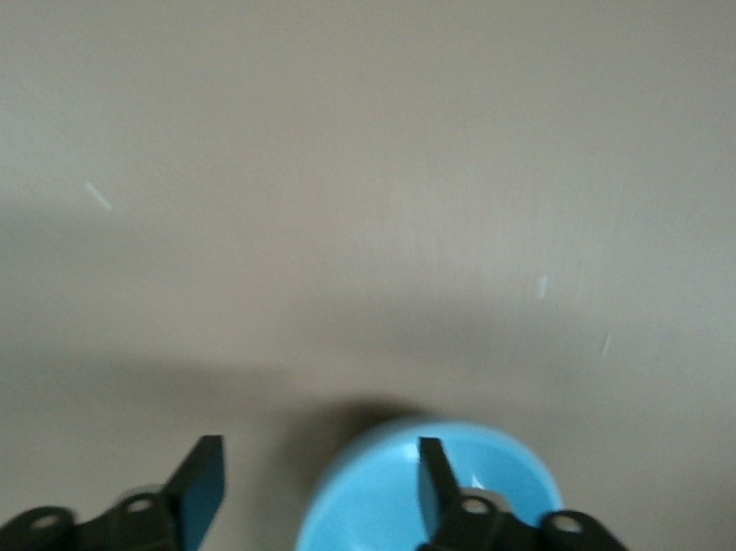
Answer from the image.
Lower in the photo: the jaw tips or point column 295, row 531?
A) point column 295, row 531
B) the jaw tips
A)
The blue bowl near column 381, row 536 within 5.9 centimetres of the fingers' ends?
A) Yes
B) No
B)
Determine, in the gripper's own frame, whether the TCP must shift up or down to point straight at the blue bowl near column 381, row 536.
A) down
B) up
A)
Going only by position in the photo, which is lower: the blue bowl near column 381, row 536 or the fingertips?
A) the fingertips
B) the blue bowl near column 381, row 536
B)
